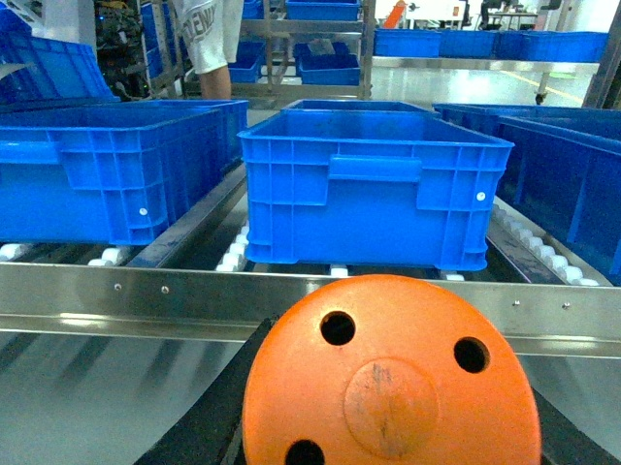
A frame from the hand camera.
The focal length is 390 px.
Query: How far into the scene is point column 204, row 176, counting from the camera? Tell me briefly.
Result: About 0.759 m.
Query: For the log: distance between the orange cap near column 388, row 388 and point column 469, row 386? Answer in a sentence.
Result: I'd say 0.014 m.
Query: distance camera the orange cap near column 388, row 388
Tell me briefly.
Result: Looks like 0.066 m.
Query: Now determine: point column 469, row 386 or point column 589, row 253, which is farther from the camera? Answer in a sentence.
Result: My answer is point column 589, row 253.
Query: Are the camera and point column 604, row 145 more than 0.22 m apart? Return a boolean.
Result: true
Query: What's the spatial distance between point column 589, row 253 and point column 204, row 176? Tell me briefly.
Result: approx 0.651 m
